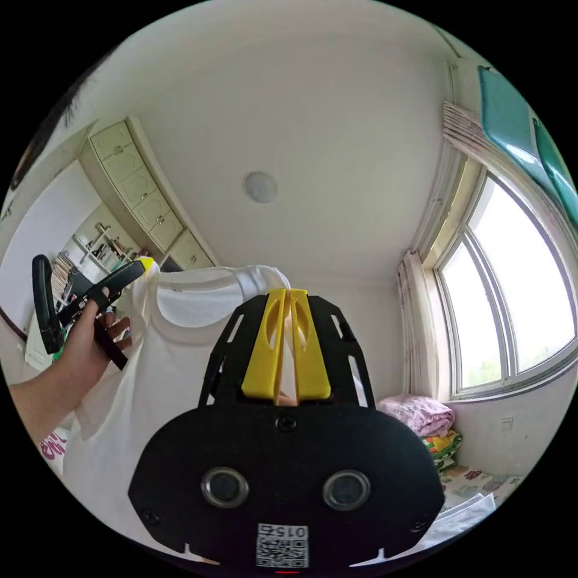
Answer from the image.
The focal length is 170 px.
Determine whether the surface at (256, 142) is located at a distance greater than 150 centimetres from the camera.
Yes
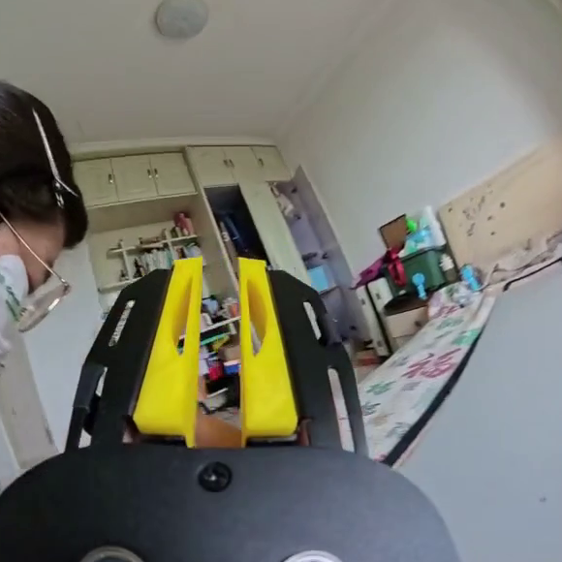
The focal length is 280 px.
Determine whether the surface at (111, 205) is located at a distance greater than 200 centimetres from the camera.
Yes
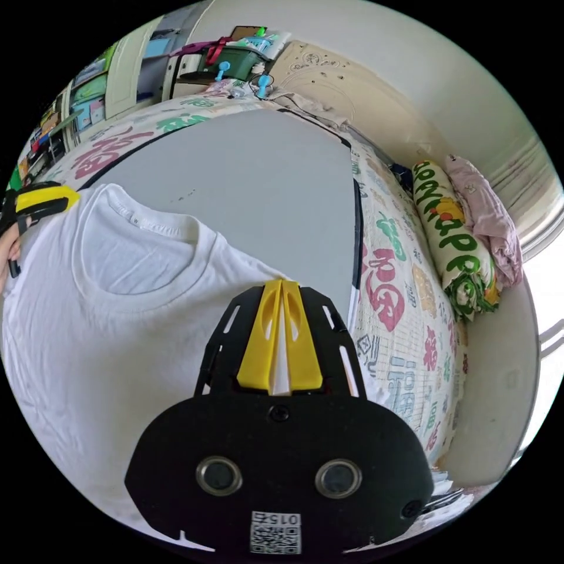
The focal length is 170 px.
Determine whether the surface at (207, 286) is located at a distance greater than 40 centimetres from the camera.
No
